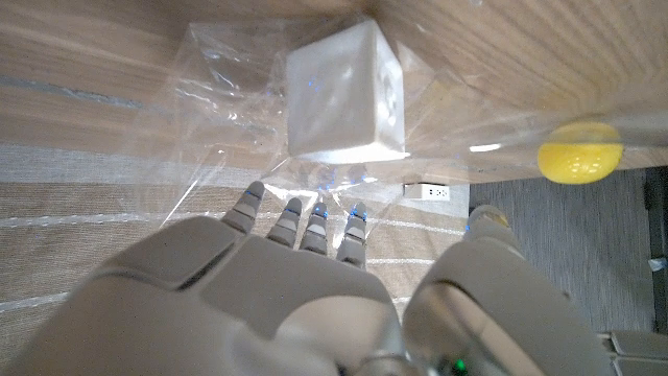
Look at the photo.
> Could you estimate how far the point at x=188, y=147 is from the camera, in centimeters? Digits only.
33.8
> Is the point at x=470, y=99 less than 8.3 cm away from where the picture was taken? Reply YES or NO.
NO
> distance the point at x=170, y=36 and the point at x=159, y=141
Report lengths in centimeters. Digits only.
24.1
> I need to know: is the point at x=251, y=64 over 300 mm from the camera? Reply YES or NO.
NO
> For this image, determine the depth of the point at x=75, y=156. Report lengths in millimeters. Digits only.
367
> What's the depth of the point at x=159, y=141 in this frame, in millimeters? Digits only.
311
